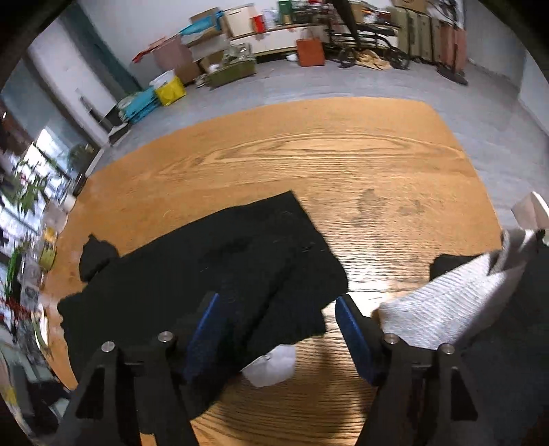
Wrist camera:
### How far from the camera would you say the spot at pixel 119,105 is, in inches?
65.7

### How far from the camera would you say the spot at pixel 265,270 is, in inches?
8.8

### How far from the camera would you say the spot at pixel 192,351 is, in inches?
2.9

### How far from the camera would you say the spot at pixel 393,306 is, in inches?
6.2

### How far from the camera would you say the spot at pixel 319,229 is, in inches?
9.9

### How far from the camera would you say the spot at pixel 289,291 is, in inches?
8.5

